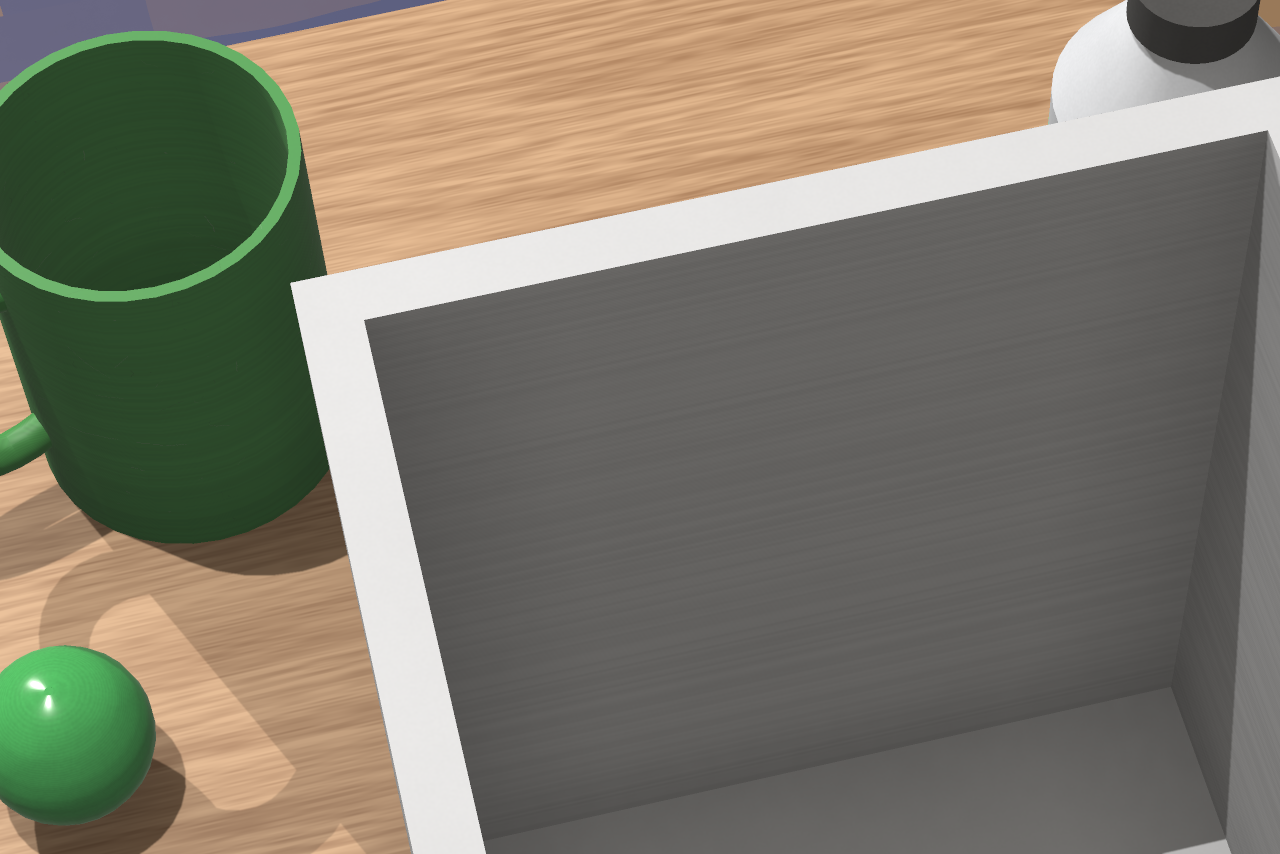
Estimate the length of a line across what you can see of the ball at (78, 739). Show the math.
Real size ≈ 4.2 cm
Edges: (78, 646), (78, 823)
Size in the image = 823 - 646 = 177 px
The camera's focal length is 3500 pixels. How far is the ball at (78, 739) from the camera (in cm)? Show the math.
Distance = focal length × real size / size in the image = 3500 × 4.2 / 177 = 83.1 cm
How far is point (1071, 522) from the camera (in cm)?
77.4
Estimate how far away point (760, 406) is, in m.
0.71
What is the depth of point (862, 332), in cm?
69.4
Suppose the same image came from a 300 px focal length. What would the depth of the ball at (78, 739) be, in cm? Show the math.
Distance = focal length × real size / size in the image = 300 × 4.2 / 177 = 7.1 cm
